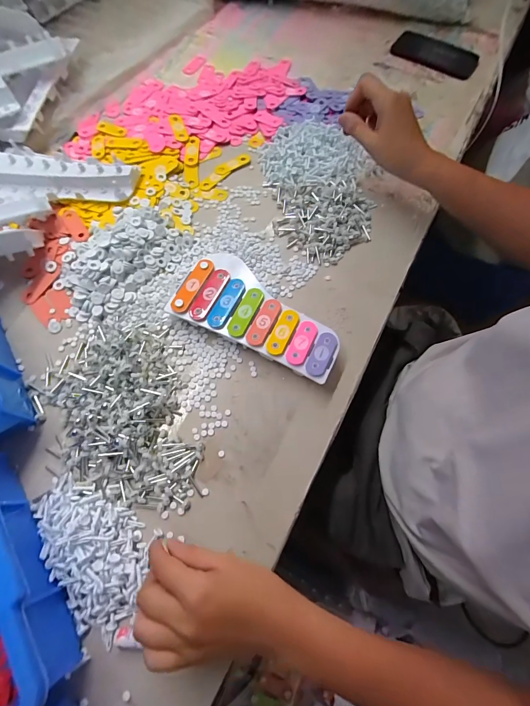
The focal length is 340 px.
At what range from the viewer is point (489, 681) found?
0.962 feet

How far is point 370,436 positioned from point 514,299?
83.0cm

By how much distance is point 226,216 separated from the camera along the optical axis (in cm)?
53.8

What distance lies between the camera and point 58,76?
56.5cm

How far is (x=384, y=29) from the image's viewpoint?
69.0 cm

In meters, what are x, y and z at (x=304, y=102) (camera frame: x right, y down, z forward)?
(0.071, -0.452, 0.608)

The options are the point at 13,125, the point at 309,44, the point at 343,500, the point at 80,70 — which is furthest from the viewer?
the point at 309,44

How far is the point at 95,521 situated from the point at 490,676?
40.3cm

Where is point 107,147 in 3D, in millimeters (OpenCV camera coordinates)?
(-267, -348, 571)

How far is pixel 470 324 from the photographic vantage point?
1.028 m

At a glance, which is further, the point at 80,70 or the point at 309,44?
the point at 309,44

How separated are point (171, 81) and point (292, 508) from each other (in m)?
0.760

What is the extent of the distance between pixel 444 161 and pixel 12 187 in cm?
63.7

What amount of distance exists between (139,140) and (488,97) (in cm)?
65.0

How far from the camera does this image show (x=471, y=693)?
283mm

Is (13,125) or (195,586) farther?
(13,125)

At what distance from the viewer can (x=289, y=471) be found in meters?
0.401

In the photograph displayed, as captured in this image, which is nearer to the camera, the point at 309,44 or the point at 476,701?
the point at 476,701

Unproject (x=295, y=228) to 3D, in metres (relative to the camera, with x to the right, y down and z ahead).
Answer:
(0.047, -0.192, 0.523)

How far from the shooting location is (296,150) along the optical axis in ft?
1.850

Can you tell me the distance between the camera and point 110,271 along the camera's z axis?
476mm

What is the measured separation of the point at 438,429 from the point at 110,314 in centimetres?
44.4

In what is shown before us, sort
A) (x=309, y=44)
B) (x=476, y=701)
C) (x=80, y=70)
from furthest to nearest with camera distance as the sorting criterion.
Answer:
(x=309, y=44) > (x=80, y=70) > (x=476, y=701)
